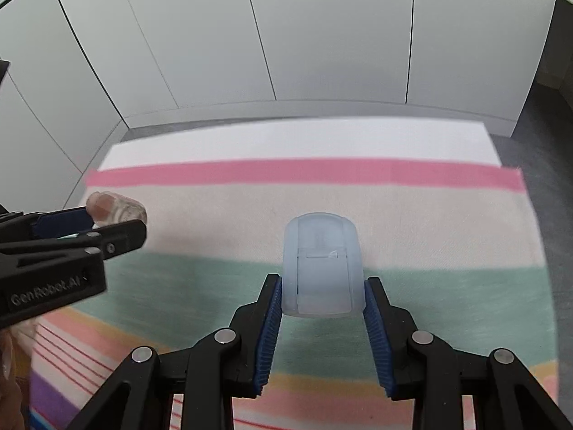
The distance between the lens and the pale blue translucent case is 122 millimeters.
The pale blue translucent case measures 35 millimeters across.
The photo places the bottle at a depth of 157 millimeters.
